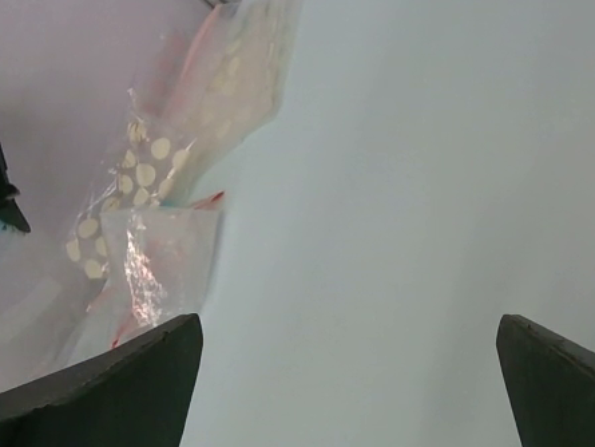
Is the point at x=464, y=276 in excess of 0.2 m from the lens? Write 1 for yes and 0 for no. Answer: 1
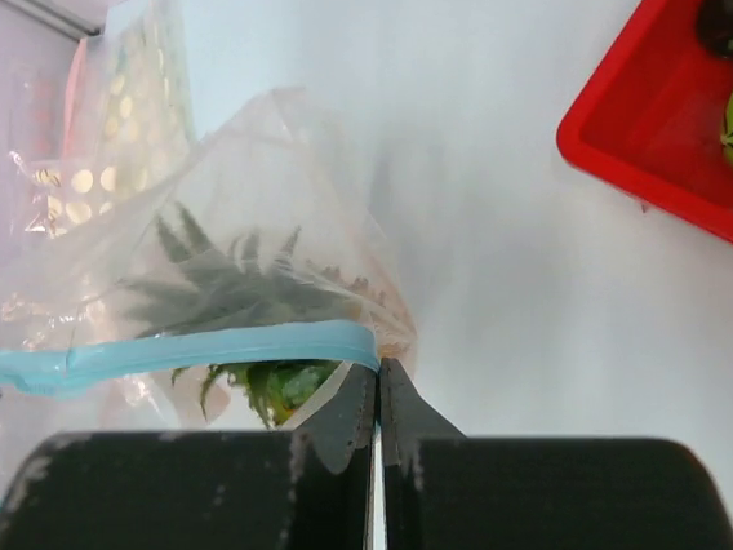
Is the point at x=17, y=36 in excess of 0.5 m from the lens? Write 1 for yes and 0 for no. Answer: 1
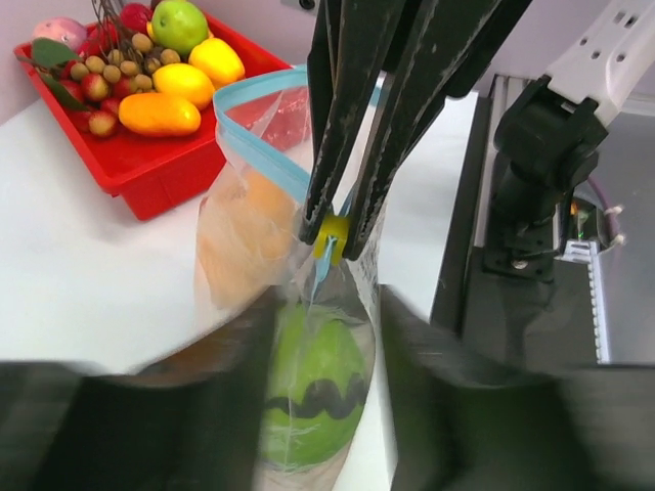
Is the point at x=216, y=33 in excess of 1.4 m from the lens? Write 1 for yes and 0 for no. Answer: 0
